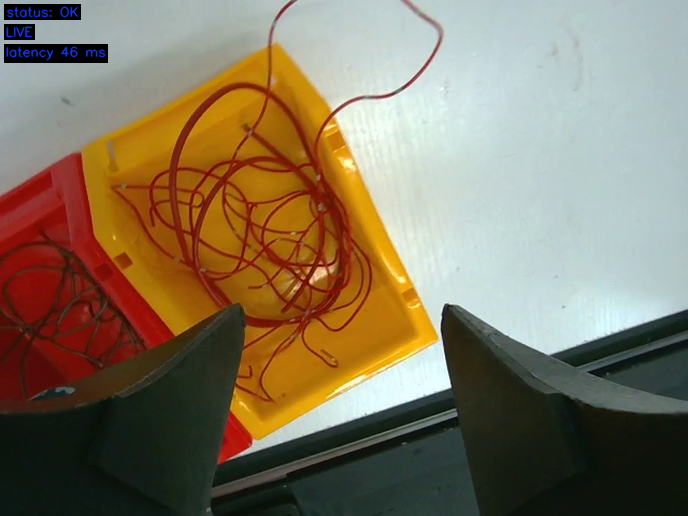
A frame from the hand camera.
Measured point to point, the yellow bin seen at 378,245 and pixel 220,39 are 151 mm apart.
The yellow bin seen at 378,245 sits 214 mm from the camera.
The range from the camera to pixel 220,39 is 240 mm.
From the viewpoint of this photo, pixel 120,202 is 208 mm away.
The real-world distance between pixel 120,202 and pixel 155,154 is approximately 30 mm.
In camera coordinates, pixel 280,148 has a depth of 261 mm.
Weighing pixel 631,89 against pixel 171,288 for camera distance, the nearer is pixel 171,288.
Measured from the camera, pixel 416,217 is 295 mm away.
